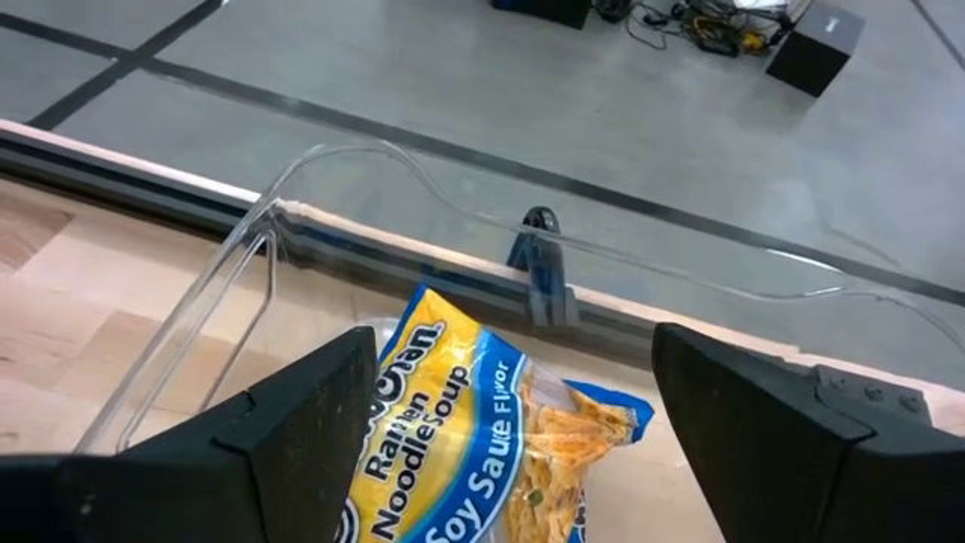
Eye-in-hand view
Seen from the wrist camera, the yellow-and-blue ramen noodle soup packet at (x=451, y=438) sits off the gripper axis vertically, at 6.3 centimetres down.
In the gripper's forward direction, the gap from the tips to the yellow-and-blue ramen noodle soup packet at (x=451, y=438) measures 4.8 centimetres.
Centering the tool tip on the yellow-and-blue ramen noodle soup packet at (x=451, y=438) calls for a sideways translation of 2.0 centimetres left.
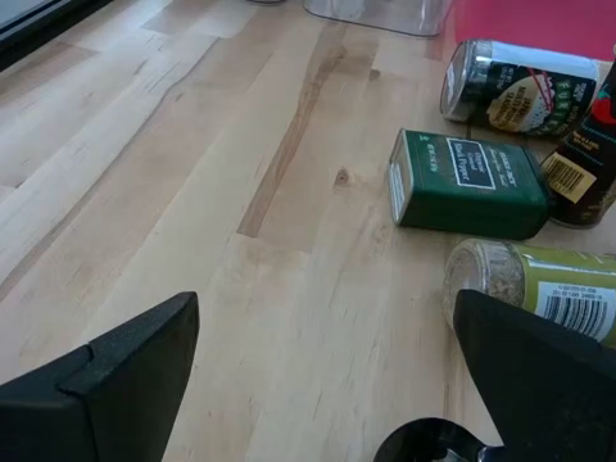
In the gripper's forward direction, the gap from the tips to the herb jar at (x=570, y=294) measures 5.6 centimetres.
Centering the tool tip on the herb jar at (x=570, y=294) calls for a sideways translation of 10.6 centimetres right.
